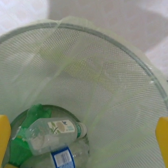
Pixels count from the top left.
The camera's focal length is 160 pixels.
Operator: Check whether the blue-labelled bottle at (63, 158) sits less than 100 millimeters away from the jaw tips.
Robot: no
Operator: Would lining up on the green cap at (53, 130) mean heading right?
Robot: no
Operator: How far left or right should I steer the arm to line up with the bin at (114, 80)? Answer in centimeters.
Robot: right by 5.9
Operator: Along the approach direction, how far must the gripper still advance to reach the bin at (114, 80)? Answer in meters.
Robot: 0.192
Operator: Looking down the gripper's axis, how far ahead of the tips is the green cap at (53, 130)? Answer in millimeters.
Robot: 177
